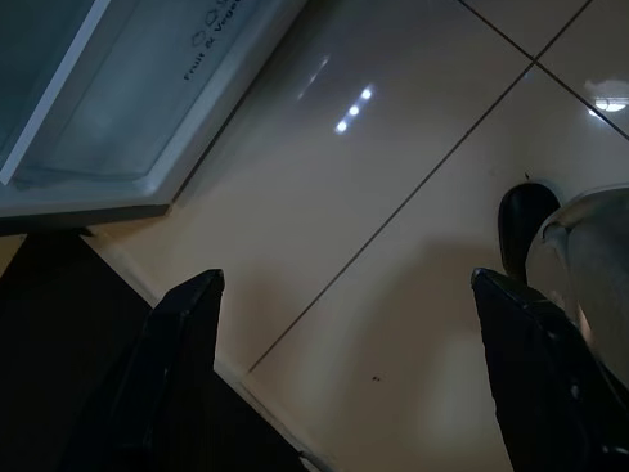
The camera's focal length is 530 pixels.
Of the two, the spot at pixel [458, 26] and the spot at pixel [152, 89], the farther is the spot at pixel [458, 26].
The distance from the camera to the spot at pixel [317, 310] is 64.4 centimetres.
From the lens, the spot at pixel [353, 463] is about 64.4 centimetres away.
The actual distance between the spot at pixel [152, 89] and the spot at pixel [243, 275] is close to 26.1 centimetres.
